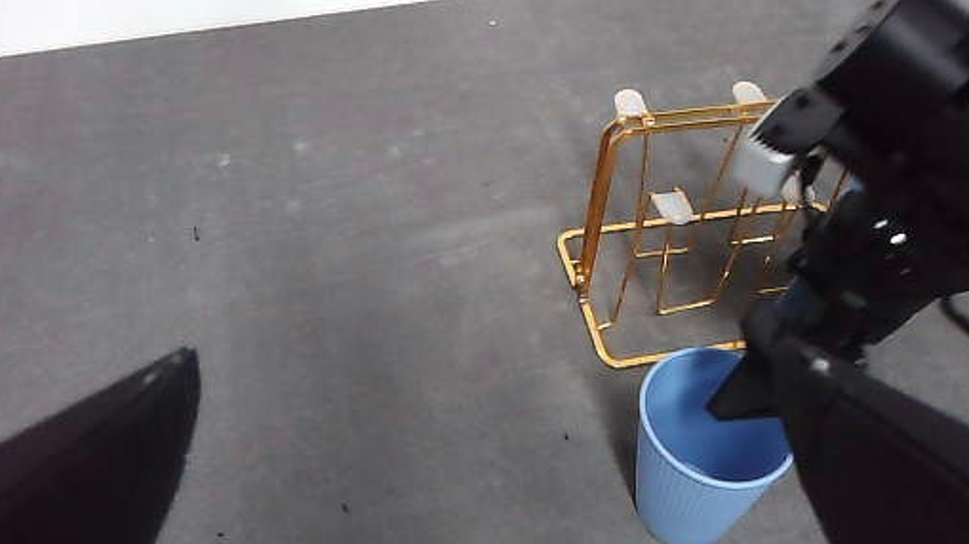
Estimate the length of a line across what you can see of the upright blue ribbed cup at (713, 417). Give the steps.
Actual span ≈ 11.3 cm
Edge pixels: (713, 347), (713, 543)
Span in pixels = 543 − 347 = 196 px
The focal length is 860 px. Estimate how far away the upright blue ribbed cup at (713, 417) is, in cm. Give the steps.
Depth = focal length × actual span ÷ span in pixels = 860 × 11.3 ÷ 196 = 49.6 cm
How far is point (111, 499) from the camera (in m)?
0.10
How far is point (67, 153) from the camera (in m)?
0.73
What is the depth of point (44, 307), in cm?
62.1
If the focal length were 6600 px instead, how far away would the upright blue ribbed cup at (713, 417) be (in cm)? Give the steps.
Depth = focal length × actual span ÷ span in pixels = 6600 × 11.3 ÷ 196 = 380.5 cm
